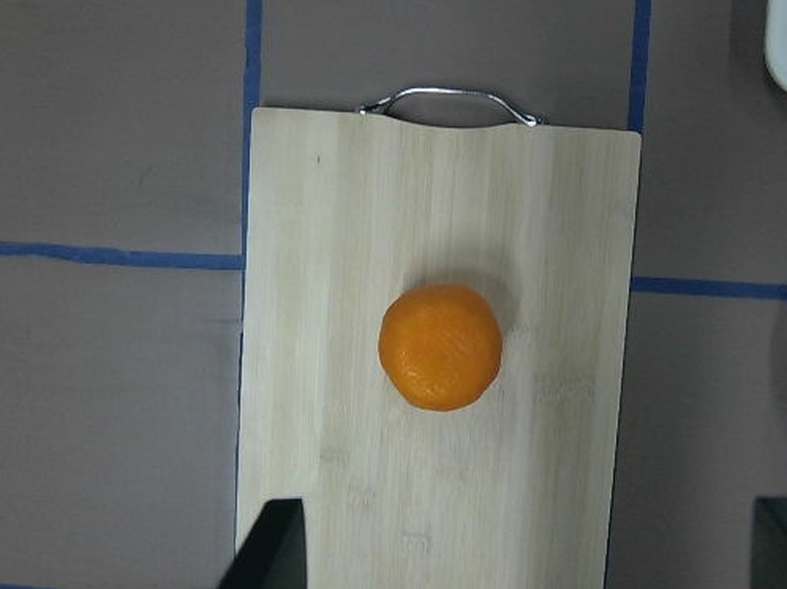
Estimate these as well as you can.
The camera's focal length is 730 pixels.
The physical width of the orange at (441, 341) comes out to 7 centimetres.
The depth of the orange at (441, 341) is 39 centimetres.
